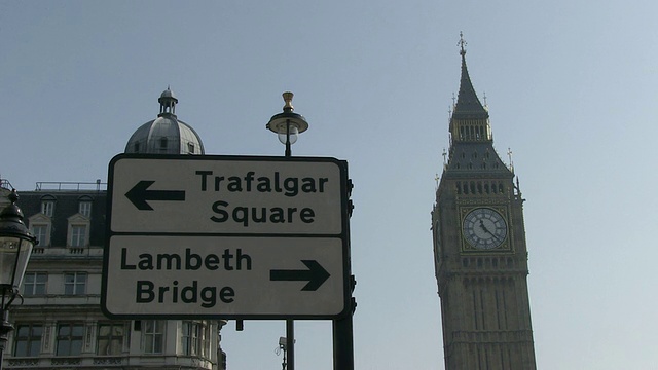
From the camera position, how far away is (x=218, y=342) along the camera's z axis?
59.2m

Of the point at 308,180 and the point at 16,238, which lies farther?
the point at 16,238

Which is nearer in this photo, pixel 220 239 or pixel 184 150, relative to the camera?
pixel 220 239

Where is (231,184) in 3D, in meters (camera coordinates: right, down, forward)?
(-0.79, 0.00, 7.41)

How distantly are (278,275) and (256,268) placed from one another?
18 centimetres

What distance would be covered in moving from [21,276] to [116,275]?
4.78 metres

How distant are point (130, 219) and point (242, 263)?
0.94m

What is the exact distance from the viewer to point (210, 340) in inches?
1982

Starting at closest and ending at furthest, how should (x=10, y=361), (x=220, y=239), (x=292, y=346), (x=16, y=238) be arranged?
(x=220, y=239), (x=16, y=238), (x=292, y=346), (x=10, y=361)

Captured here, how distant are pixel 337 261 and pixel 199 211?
1.17 meters

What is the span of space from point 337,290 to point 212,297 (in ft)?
3.22

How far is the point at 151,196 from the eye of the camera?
284 inches

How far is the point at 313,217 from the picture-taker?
7363 mm

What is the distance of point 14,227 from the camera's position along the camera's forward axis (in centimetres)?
1104

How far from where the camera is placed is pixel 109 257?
7.02m

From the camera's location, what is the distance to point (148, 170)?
731 centimetres

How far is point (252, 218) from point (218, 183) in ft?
1.34

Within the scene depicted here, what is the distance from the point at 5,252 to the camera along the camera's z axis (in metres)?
11.0

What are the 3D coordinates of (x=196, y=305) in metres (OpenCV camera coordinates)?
(-1.02, 0.93, 7.01)

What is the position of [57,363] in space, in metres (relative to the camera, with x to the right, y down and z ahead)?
(-13.69, 8.98, 45.81)

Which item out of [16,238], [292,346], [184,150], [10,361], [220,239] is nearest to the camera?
[220,239]

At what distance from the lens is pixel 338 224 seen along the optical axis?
24.1ft

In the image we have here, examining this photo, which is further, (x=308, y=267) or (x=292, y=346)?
(x=292, y=346)
